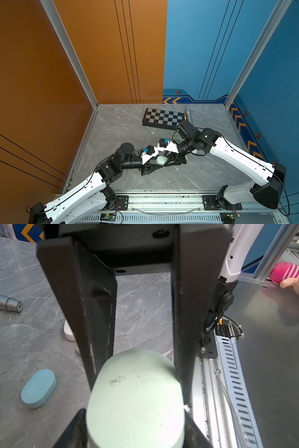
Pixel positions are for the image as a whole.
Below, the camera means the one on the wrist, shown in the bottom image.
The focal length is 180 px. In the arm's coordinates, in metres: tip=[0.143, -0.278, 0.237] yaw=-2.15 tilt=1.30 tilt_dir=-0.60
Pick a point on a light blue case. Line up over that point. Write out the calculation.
Light blue case: at (38, 388)
Going straight down, the gripper lands at: (130, 418)
Gap right in the image ≈ -0.136 m
Gap up in the image ≈ 0.112 m
Image right, in the arm's axes = (cos(yaw), sin(yaw)) = (cos(-2.15), sin(-2.15)) = (-0.547, -0.837)
Image up, in the arm's axes = (-sin(yaw), cos(yaw)) = (0.837, -0.547)
Move = gap right × image right + gap up × image up = -0.136 × (-0.547, -0.837) + 0.112 × (0.837, -0.547) = (0.168, 0.053) m
Goal = tip + move = (0.143, -0.278) + (0.168, 0.053) = (0.311, -0.225) m
Length of the move = √(0.168² + 0.053²) = 0.176 m
Already lined up (within 0.02 m)? 0.176 ≥ 0.02, so no
